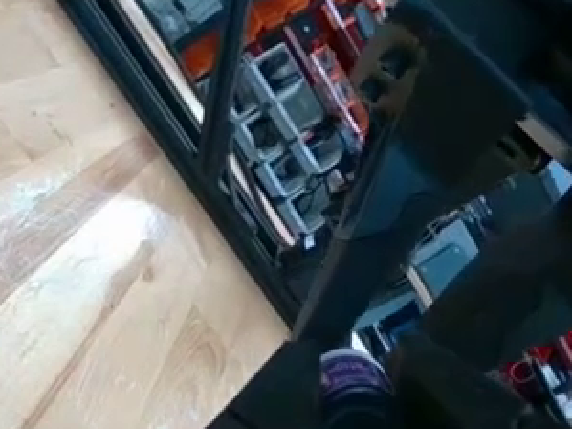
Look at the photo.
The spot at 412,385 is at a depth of 85 millimetres.
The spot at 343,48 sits 2115 millimetres from the camera.
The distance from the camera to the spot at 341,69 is 2106 millimetres.
